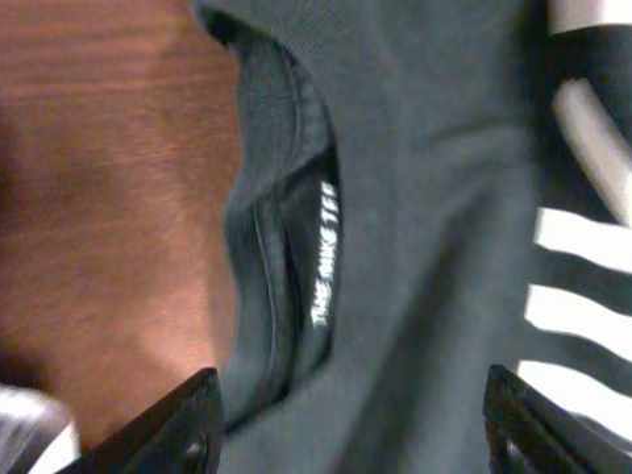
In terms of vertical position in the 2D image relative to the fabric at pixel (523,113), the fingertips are further down.
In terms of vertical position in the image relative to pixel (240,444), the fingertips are further up.
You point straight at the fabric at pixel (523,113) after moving 65 mm right and 43 mm up.
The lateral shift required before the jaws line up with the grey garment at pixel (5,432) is 108 mm left.
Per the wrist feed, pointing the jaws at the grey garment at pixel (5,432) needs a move down.
